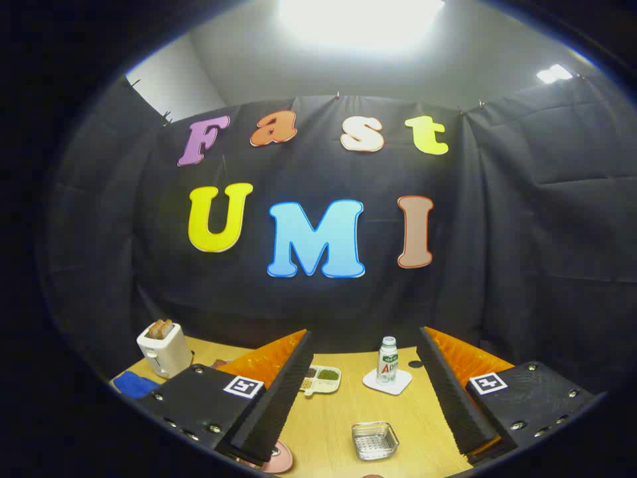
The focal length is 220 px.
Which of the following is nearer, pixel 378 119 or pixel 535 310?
pixel 535 310

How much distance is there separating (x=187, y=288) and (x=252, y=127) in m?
0.600

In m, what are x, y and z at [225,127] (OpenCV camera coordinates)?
(-0.339, -0.428, 0.601)

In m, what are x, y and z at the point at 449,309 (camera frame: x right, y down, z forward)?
(0.362, 0.232, 0.504)

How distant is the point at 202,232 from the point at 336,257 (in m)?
0.403

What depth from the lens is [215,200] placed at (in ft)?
1.930

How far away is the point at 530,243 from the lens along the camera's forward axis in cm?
36.9

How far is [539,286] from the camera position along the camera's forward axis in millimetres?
329

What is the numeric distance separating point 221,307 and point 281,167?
47.9 cm

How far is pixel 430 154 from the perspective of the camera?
1.779 ft

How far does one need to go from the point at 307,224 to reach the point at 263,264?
0.167 m

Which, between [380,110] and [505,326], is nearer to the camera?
[505,326]

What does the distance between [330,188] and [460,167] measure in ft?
1.332

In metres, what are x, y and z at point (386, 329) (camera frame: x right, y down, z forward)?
(0.174, 0.282, 0.520)

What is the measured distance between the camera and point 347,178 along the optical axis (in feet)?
1.829

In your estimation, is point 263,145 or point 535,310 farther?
point 263,145

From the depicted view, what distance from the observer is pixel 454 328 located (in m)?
0.495

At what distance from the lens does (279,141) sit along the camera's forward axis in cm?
58.1

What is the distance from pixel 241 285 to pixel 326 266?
0.796 ft

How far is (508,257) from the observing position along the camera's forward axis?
429 millimetres

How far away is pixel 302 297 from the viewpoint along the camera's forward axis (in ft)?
1.791
